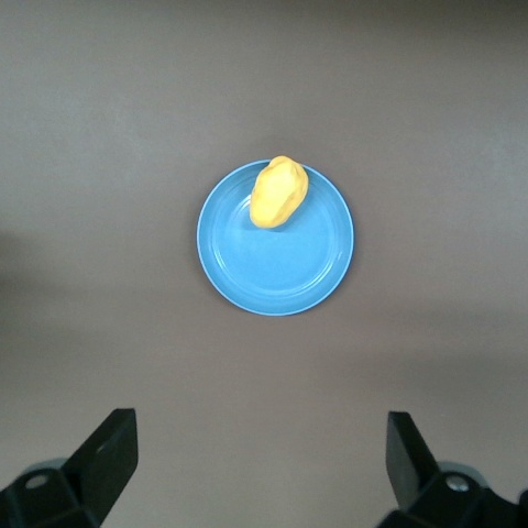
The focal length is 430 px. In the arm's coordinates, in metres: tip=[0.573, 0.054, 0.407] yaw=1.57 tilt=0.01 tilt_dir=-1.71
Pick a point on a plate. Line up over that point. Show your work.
Plate: pixel (281, 270)
Spot straight below the gripper: (285, 276)
Gap right in the image ≈ -0.006 m
Gap up in the image ≈ 0.008 m
Image right, in the arm's axes = (cos(yaw), sin(yaw)) = (cos(1.57), sin(1.57)) = (0.001, 1.000)
Image up, in the arm's axes = (-sin(yaw), cos(yaw)) = (-1.000, 0.001)
Move = gap right × image right + gap up × image up = -0.006 × (0.001, 1.000) + 0.008 × (-1.000, 0.001) = (-0.008, -0.006) m
New position = tip + move = (0.573, 0.054) + (-0.008, -0.006) = (0.565, 0.048) m
Length of the move = √((-0.008)² + (-0.006)²) = 0.010 m
Lined up to begin with (within 0.02 m)? 0.010 < 0.02, so yes
